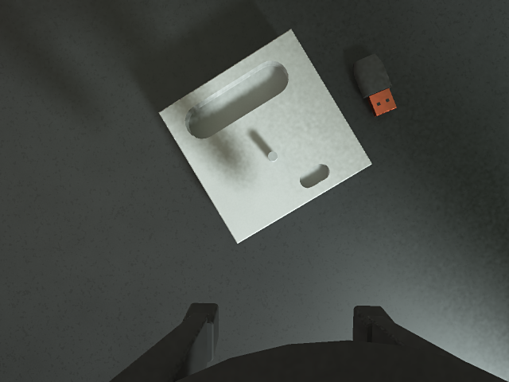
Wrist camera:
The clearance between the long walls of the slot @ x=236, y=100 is 1.8 cm.
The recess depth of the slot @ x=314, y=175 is 0.4 cm.
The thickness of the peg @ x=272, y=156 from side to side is 0.5 cm.
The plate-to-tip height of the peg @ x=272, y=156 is 1.1 cm.
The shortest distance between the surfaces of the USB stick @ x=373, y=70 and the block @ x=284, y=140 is 2.1 cm.
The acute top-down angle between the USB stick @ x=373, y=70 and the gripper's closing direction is 67 degrees.
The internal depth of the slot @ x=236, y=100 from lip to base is 0.8 cm.
